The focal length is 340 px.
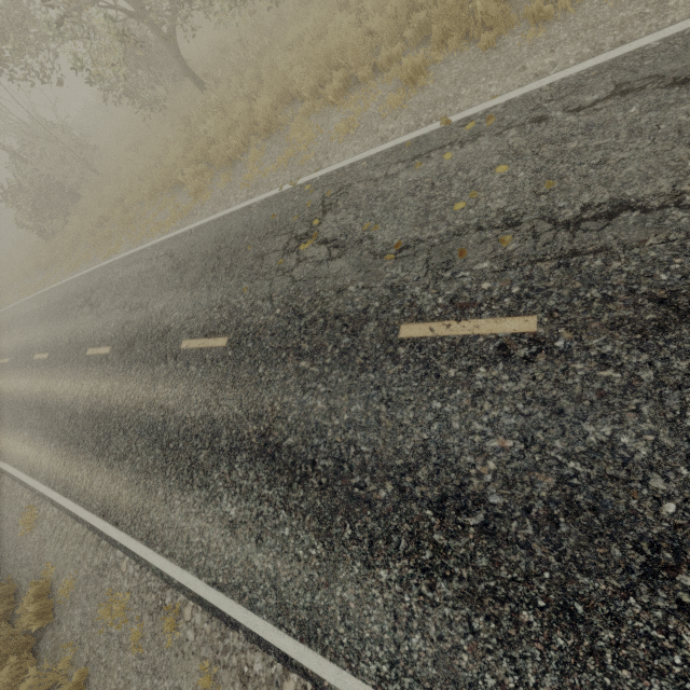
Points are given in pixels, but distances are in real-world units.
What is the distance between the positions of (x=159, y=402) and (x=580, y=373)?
6.98m

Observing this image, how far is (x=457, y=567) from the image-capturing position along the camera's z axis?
311cm

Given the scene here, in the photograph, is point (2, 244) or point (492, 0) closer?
point (492, 0)

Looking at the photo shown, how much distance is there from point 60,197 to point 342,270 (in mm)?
21757

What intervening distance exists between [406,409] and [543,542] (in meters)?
1.67

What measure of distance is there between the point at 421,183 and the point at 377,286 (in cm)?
175

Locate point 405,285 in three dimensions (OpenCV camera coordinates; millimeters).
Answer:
(799, -785, 4527)

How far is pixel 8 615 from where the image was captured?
7543 mm

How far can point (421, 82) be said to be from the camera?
246 inches

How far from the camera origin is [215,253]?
7.96 metres

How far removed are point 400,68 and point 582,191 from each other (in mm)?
5263

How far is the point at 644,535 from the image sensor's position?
2523mm

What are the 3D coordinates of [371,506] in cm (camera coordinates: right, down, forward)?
(29, 175, 374)

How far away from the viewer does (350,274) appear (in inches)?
204

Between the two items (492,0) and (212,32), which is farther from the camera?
(212,32)

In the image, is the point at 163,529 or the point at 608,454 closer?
the point at 608,454

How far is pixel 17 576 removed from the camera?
8031mm

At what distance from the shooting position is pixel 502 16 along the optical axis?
18.4 feet

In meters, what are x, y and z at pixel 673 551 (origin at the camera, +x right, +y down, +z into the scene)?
(2.30, 1.45, 2.42)

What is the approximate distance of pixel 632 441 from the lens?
2732 millimetres

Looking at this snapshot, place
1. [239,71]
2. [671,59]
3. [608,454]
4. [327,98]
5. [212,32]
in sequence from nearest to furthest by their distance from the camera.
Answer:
[608,454] < [671,59] < [327,98] < [239,71] < [212,32]

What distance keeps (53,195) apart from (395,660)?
25.1 metres

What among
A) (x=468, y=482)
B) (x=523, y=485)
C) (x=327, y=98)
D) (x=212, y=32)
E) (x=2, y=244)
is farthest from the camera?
(x=2, y=244)
